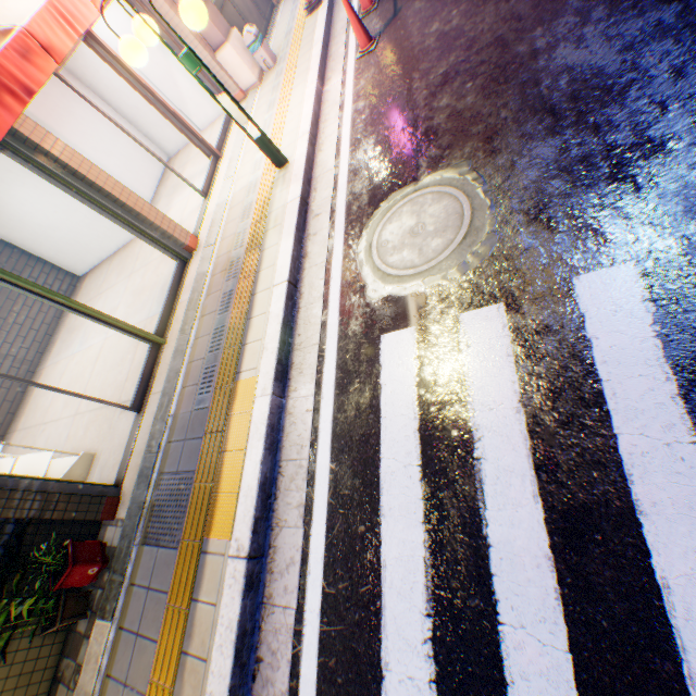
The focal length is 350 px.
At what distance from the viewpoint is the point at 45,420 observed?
267 inches

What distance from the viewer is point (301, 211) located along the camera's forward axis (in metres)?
4.58

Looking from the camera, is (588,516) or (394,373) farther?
(394,373)

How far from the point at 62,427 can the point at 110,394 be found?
1.52 m

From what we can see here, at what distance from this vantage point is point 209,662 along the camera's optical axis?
2.62 m

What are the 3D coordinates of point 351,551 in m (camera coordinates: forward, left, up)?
(2.55, -0.03, -1.50)

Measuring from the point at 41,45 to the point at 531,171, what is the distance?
480cm

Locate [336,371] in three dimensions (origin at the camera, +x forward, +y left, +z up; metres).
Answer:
(3.33, 0.11, -0.22)

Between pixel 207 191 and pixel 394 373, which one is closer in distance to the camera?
pixel 394 373

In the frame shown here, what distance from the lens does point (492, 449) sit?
7.54ft

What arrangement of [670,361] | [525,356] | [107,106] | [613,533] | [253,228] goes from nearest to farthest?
[613,533] → [670,361] → [525,356] → [253,228] → [107,106]

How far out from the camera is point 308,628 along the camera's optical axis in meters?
2.51

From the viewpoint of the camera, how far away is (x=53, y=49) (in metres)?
3.50

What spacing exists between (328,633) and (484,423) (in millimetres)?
1813

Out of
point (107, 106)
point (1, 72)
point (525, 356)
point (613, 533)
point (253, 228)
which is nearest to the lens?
point (613, 533)

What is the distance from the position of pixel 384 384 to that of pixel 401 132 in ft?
10.7

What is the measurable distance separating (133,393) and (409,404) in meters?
4.33

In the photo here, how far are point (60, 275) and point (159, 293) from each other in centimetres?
538

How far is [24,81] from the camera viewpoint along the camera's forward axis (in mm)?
3215

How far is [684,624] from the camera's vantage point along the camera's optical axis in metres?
1.57

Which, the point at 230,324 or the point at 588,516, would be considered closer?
the point at 588,516

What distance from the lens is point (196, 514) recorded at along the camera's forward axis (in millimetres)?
3326

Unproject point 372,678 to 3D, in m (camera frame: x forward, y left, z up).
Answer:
(2.17, -0.15, -2.05)
